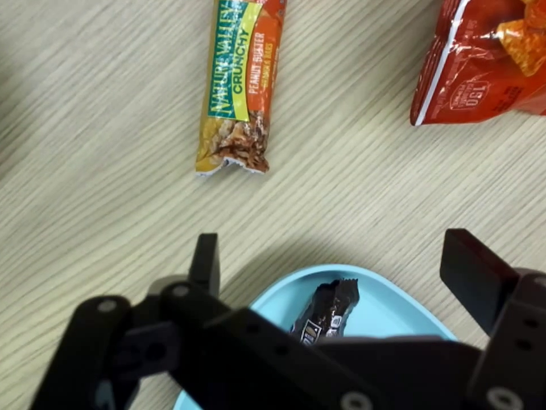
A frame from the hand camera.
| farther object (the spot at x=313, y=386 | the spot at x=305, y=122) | the spot at x=305, y=122 |
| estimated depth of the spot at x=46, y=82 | 24.4 centimeters |
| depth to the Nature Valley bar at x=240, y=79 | 23.6 centimeters |
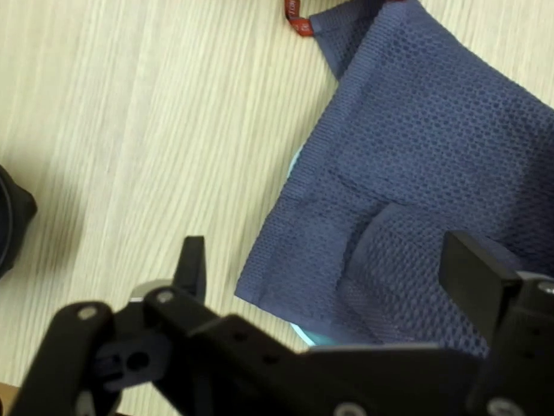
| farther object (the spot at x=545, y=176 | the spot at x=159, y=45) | the spot at x=159, y=45 |
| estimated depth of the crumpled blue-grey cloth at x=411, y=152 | 32.1 centimeters |
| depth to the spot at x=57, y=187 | 35.2 centimeters |
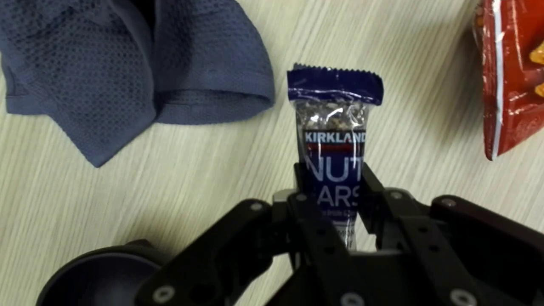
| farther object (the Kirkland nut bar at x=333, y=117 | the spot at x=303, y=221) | the Kirkland nut bar at x=333, y=117 |
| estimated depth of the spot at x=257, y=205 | 12.2 centimeters |
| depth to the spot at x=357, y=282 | 7.4 centimeters |
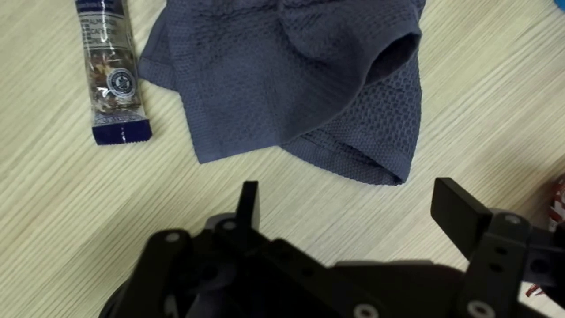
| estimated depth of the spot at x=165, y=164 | 26.5 centimeters |
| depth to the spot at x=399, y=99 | 24.4 centimeters |
